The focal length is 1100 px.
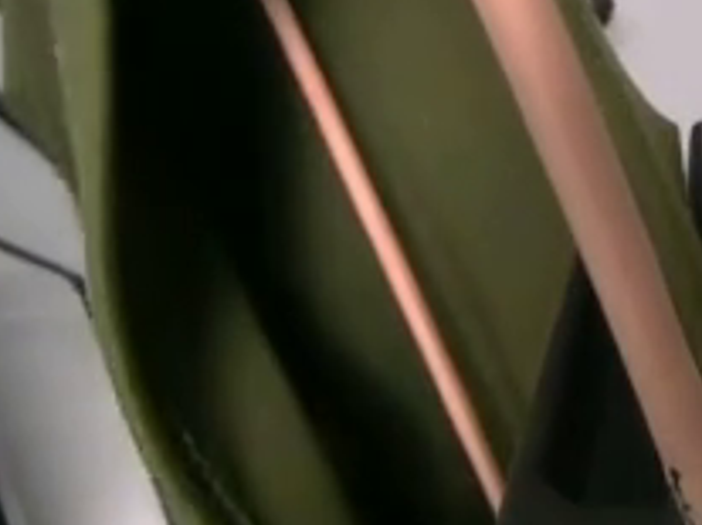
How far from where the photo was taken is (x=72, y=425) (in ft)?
2.86

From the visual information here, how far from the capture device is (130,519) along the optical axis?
2.817 ft

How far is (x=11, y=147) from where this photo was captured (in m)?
1.16

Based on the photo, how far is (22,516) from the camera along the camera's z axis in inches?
33.51
